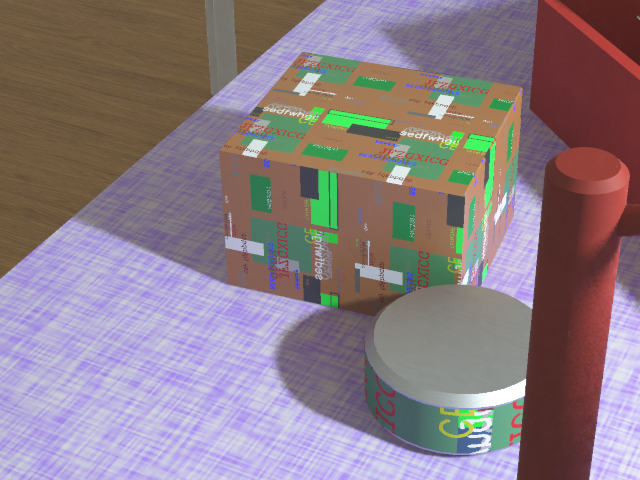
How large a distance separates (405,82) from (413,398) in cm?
19.3

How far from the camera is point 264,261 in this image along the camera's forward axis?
68.0cm

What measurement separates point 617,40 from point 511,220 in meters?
0.160

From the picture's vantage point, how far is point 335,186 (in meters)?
0.638

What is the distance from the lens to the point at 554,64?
79.8 centimetres

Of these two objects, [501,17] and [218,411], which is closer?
[218,411]

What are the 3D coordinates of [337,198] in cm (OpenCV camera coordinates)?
(0.8, -1.9, 64.2)

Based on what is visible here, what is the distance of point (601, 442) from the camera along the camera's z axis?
0.599 m

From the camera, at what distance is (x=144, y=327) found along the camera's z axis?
0.670 meters

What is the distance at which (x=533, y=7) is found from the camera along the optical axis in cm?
95.8

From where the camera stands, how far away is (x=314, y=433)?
60.6 centimetres

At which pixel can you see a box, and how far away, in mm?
(369, 183), 630 mm

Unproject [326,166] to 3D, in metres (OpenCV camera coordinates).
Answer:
(0.003, -0.034, 0.637)

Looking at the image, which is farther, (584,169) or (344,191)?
(344,191)

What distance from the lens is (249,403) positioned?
0.623m

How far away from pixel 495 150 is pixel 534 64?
7.03 inches

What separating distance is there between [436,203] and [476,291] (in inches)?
1.79

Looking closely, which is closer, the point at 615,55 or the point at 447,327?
the point at 447,327
